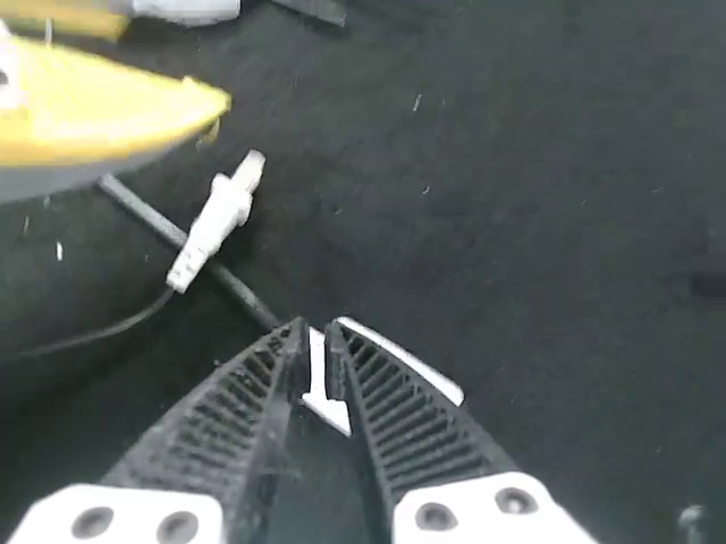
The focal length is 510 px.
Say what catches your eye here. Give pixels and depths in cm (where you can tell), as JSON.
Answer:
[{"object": "flat white socket", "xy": [329, 409]}, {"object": "small white plug", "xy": [217, 221], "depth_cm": 17.9}]

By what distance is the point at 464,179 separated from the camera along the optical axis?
0.21 metres

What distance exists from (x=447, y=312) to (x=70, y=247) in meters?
0.14

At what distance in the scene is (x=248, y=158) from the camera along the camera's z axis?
199mm

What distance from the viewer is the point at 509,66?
0.759 feet

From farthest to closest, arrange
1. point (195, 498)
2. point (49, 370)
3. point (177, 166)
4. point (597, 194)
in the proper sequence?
point (597, 194) → point (177, 166) → point (49, 370) → point (195, 498)

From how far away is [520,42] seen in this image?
23.6 centimetres

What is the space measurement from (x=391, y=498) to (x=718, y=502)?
6.86 inches

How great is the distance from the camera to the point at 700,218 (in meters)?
0.22

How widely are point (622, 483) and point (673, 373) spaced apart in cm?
4.7

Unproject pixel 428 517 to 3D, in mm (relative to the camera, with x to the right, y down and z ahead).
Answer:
(10, 35, 72)

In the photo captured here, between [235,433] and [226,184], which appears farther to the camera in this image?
[226,184]

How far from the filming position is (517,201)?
21.1cm

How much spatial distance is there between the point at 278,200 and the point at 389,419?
0.12 metres

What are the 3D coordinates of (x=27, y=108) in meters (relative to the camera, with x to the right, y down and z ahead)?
(-0.055, -0.027, 0.087)

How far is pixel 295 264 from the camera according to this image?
0.19 metres

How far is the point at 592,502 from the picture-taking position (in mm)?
178

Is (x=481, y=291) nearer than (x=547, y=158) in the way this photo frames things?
Yes
